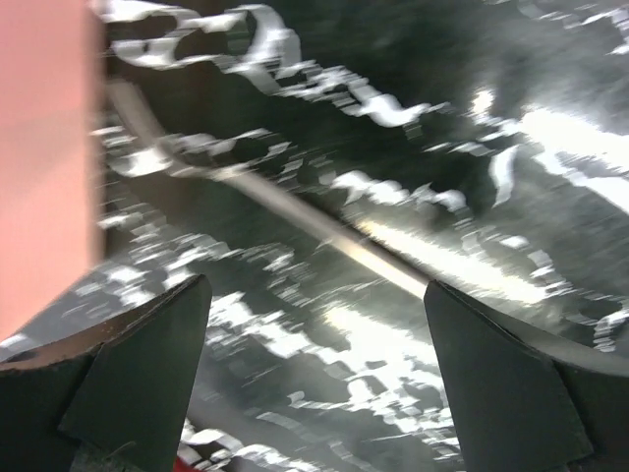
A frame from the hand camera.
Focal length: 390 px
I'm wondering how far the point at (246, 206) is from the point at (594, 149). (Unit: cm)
About 14.5 cm, straight-line.
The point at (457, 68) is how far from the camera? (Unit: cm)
About 13.7 cm from the camera.
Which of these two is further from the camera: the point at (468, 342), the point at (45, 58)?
The point at (45, 58) lies farther out.
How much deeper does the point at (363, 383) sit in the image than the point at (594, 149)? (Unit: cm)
Close to 8.5 cm.
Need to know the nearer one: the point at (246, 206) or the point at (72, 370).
The point at (72, 370) is the nearer one.
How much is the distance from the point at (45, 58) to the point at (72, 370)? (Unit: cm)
Best guess: 13.7 cm.
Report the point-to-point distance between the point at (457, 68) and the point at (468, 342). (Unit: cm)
Around 9.6 cm.
